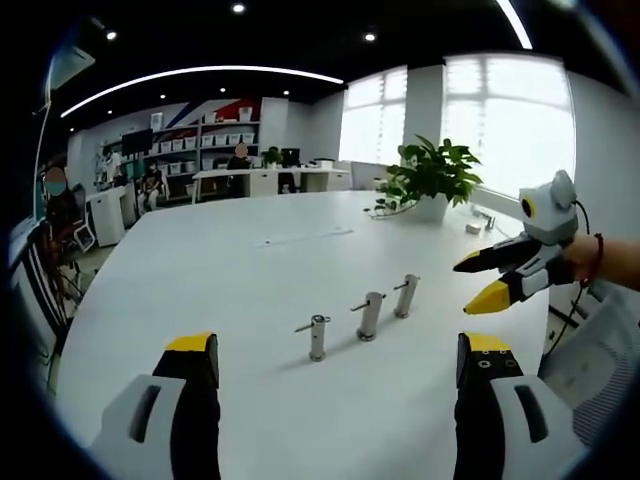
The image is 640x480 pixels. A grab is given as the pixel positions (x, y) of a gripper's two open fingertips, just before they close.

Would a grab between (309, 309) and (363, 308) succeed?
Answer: No

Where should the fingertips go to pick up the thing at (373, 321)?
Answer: [[341, 311], [392, 327]]

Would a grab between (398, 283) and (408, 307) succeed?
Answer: Yes

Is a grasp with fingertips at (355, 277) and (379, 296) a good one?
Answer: No

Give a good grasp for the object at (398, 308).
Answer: [[389, 288], [423, 302]]

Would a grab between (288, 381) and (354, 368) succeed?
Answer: No

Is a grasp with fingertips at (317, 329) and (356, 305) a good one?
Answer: No

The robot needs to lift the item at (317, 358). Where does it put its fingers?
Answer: [[287, 355], [335, 326]]

